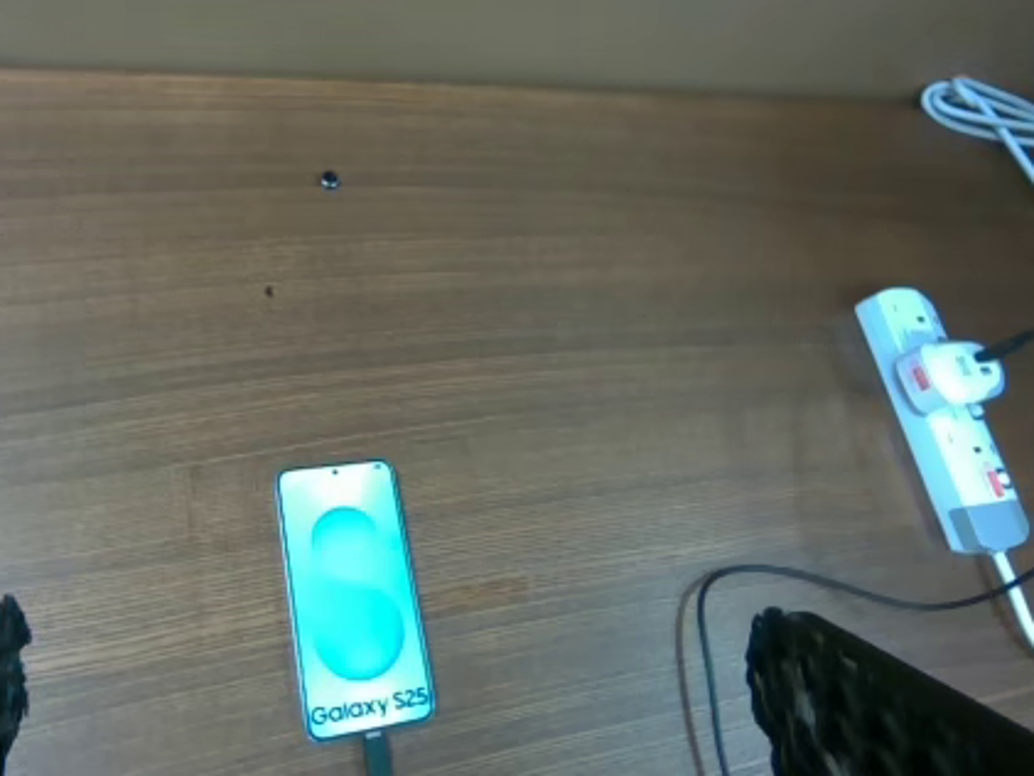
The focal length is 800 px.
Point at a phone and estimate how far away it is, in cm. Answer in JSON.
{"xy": [364, 671], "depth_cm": 42.5}
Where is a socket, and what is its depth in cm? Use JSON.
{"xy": [971, 489], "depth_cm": 56.9}
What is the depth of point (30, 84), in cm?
51.7
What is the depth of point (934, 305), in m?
0.666
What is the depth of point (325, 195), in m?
0.545
